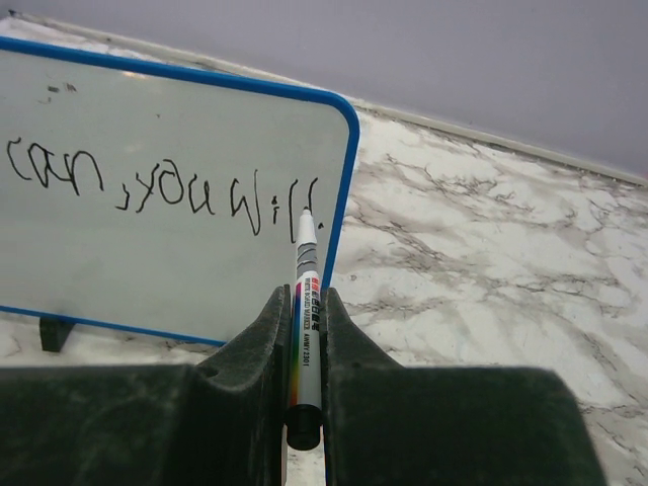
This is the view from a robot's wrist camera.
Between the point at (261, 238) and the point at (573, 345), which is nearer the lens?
The point at (261, 238)

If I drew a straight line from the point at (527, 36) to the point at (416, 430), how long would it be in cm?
59.1 cm

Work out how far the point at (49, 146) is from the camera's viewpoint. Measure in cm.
23.4 cm

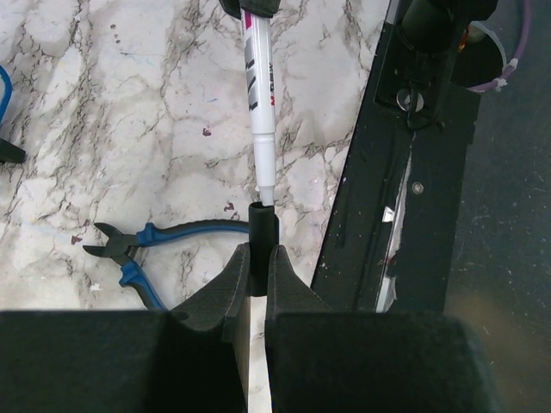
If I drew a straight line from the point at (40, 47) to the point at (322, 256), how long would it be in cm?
34.7 cm

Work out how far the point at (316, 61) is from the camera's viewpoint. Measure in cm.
36.7 cm

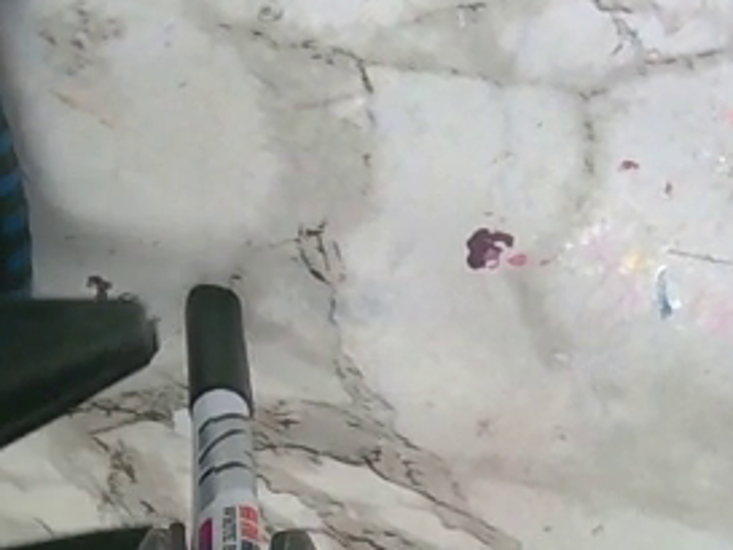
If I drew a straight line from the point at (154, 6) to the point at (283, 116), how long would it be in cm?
3.0 cm

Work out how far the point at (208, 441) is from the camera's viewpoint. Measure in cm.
16.6 cm

